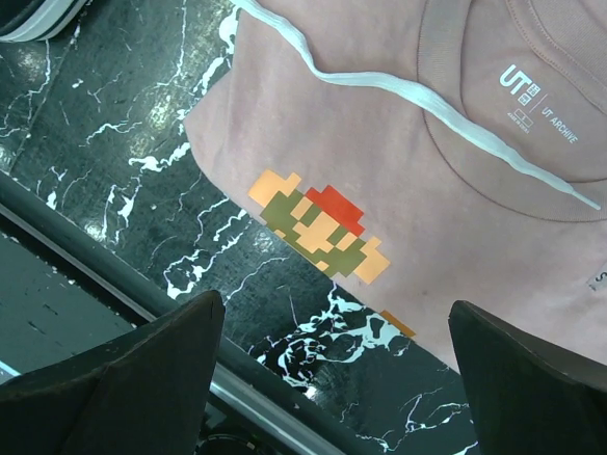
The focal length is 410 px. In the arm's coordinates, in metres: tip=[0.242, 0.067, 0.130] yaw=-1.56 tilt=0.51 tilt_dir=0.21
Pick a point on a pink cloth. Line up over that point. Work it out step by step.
Pink cloth: at (553, 75)
Spot straight below the gripper: (353, 223)
Offset right in the picture ≈ 0.103 m
Offset up in the picture ≈ 0.082 m
Picture right, in the arm's axes = (cos(yaw), sin(yaw)) = (cos(-1.56), sin(-1.56)) = (0.011, -1.000)
Picture up, in the arm's axes = (-sin(yaw), cos(yaw)) = (1.000, 0.011)
Move = offset right · picture right + offset up · picture up = 0.103 · (0.011, -1.000) + 0.082 · (1.000, 0.011) = (0.083, -0.102) m
Goal = tip + move = (0.242, 0.067) + (0.083, -0.102) = (0.325, -0.035) m
Length of the move = √(0.083² + (-0.102)²) = 0.132 m
Lined up already (within 0.02 m)? 0.132 ≥ 0.02, so no
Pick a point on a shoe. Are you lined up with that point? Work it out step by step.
Shoe: at (26, 20)
Spot straight below the gripper: (353, 223)
Offset right in the picture ≈ -0.174 m
Offset up in the picture ≈ 0.112 m
Picture right, in the arm's axes = (cos(yaw), sin(yaw)) = (cos(-1.56), sin(-1.56)) = (0.011, -1.000)
Picture up, in the arm's axes = (-sin(yaw), cos(yaw)) = (1.000, 0.011)
Move = offset right · picture right + offset up · picture up = -0.174 · (0.011, -1.000) + 0.112 · (1.000, 0.011) = (0.110, 0.175) m
Goal = tip + move = (0.242, 0.067) + (0.110, 0.175) = (0.352, 0.242) m
Length of the move = √(0.110² + 0.175²) = 0.207 m
Lined up (within 0.02 m)? 0.207 ≥ 0.02, so no
